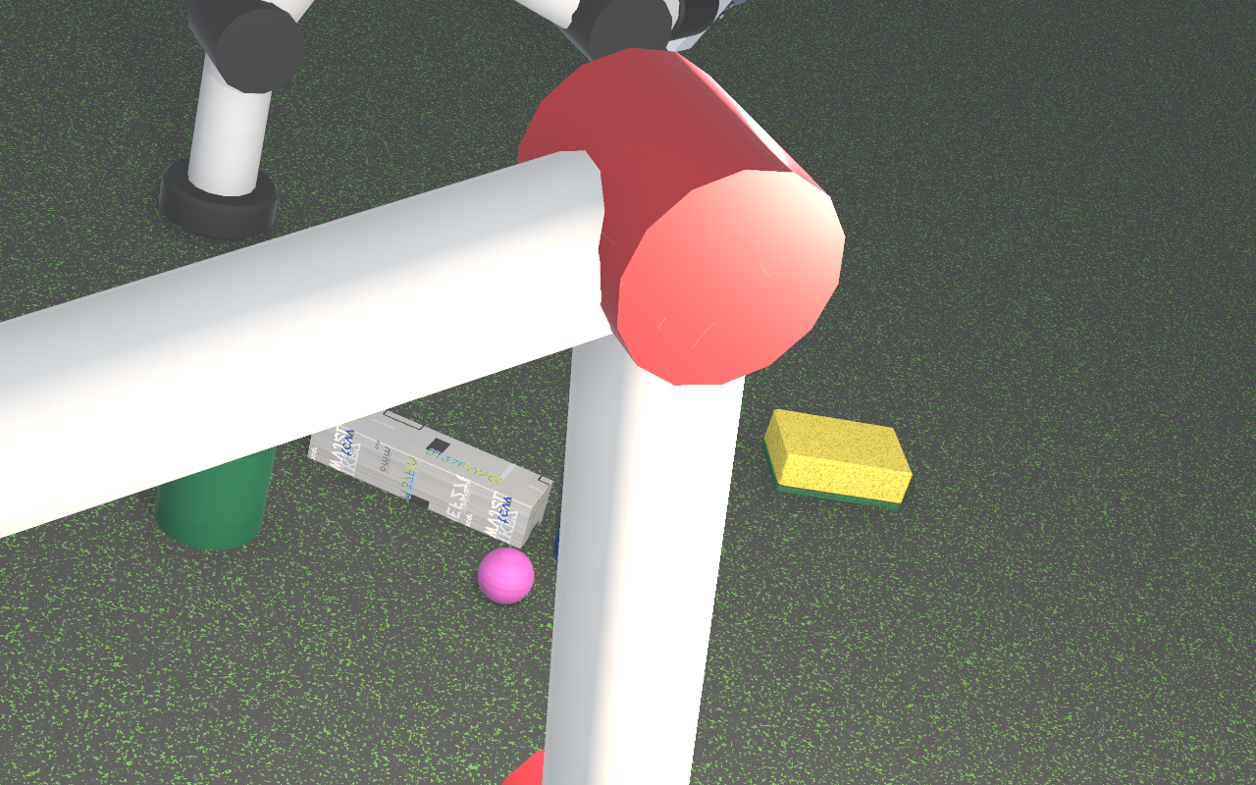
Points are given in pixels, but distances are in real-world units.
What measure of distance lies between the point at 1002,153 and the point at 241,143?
42.68 inches

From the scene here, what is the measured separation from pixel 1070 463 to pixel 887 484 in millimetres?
250

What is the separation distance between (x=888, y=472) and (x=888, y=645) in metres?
0.189

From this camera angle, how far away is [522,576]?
1298mm

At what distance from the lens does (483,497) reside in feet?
4.488

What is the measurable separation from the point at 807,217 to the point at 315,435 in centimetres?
82.0

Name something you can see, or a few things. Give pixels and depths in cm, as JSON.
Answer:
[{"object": "ball", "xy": [505, 575], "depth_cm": 129.3}]

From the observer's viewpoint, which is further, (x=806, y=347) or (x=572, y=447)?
(x=806, y=347)

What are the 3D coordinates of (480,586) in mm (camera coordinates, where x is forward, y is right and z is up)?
(1307, -104, -136)

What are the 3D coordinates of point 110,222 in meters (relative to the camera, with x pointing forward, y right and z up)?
(1.629, -0.453, 0.149)

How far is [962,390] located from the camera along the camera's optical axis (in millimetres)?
1773

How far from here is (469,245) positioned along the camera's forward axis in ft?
2.040

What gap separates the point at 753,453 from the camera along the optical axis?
1.577m

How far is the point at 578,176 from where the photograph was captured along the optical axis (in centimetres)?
63.8

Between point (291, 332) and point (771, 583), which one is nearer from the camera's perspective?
point (291, 332)

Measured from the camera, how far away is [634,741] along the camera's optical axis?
78.5cm

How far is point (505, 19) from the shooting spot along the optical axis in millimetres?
2296

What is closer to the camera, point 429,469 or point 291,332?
point 291,332
